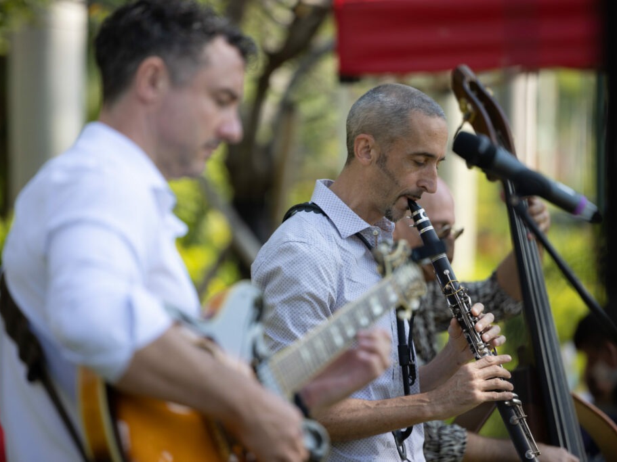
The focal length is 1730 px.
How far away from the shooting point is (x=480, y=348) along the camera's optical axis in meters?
5.04

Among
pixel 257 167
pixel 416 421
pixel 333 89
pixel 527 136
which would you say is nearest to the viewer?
pixel 416 421

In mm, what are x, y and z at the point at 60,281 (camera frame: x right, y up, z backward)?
(-434, -88, -3025)

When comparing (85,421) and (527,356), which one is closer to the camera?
(85,421)

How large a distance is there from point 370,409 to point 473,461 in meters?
1.19

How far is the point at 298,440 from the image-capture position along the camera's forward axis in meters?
3.31

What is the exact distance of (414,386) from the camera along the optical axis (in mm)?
5195

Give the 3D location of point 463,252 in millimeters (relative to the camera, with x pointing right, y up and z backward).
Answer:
(1480, -207, -16484)

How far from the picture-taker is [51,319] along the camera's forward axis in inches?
121

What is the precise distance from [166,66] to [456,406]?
166 centimetres

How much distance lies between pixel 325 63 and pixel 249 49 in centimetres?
1651

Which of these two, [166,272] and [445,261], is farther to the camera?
[445,261]

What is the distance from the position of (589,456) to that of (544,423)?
1.57 m

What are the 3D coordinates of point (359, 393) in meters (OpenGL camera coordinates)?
(0.15, -0.47, -4.95)

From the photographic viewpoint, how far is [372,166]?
5277mm

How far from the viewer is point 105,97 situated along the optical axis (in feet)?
11.7

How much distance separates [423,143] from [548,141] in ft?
124

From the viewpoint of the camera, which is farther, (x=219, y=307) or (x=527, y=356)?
(x=527, y=356)

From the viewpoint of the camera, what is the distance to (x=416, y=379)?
16.9 feet

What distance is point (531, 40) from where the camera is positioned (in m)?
8.89

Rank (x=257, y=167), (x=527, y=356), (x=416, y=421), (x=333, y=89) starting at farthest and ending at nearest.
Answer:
(x=333, y=89), (x=257, y=167), (x=527, y=356), (x=416, y=421)

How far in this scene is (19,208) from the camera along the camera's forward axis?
3.43 m

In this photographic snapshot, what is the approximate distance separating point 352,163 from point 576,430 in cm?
109
